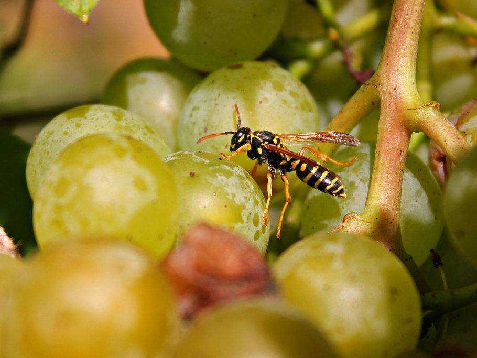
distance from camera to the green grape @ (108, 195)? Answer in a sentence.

In this image, the depth of the green grape @ (108, 195) is roughly 3.2 inches.

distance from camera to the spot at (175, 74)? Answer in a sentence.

In this image, the depth of the spot at (175, 74) is roughly 4.8 inches.

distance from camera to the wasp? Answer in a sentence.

In this image, the depth of the wasp is roughly 4.3 inches.

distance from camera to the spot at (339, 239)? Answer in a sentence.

In this image, the depth of the spot at (339, 239) is roughly 3.2 inches.

